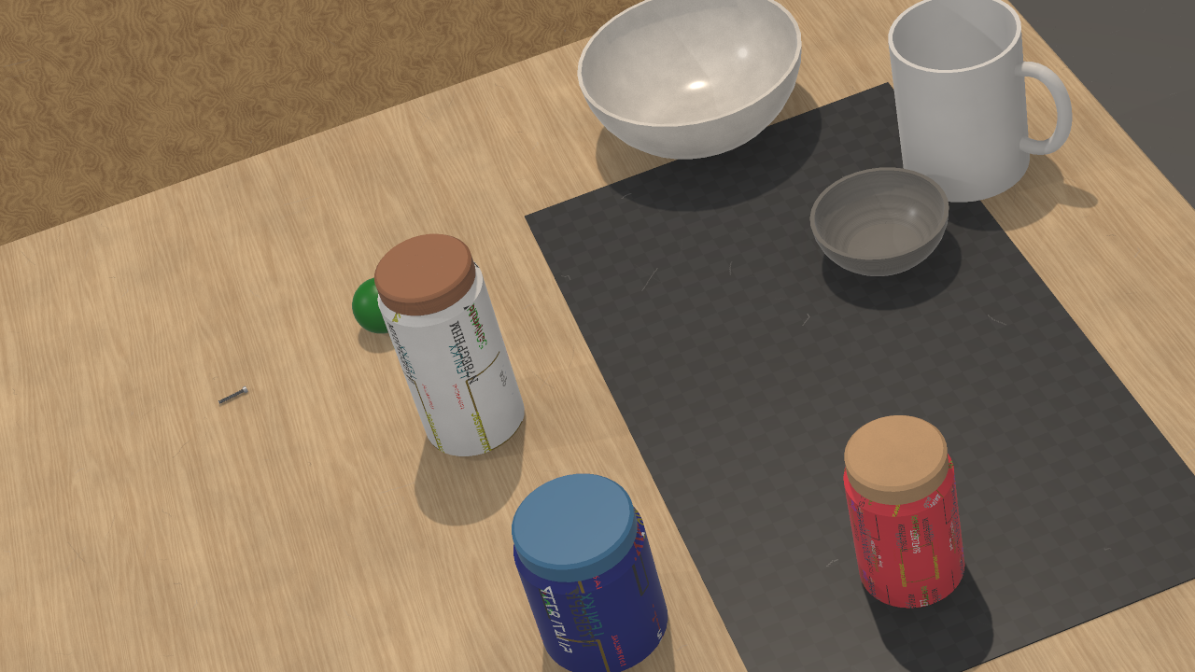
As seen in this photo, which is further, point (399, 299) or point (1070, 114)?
point (1070, 114)

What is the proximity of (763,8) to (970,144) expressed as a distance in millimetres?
227

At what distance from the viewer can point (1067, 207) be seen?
1.398m

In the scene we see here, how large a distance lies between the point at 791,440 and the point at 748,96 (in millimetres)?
349

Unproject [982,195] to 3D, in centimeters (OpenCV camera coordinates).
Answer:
(26.6, -9.7, 141.6)

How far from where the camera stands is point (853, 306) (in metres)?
1.368

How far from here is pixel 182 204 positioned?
1.596 metres

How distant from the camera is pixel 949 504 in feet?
3.720

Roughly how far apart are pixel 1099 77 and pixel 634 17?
147.5 cm

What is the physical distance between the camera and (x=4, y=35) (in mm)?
1633

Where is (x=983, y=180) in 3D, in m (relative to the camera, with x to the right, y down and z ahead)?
(0.265, -0.107, 1.407)

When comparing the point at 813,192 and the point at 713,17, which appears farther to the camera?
the point at 713,17

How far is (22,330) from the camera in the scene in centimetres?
152.4

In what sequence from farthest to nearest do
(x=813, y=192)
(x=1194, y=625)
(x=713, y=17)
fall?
1. (x=713, y=17)
2. (x=813, y=192)
3. (x=1194, y=625)

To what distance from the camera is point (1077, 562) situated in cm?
118.3

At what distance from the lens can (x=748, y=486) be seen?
1273 mm

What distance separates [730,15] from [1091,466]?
495 millimetres

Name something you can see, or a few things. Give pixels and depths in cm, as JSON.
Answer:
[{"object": "bowl", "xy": [879, 220], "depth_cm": 141.6}, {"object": "jar", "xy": [904, 511], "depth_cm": 112.0}]
